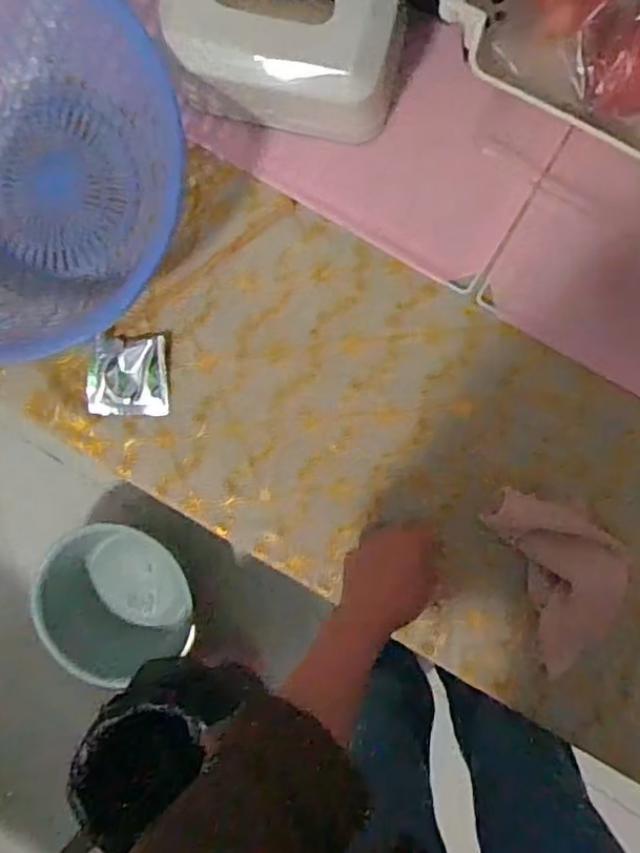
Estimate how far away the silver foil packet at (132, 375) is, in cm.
61.7
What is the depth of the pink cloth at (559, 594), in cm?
59.6
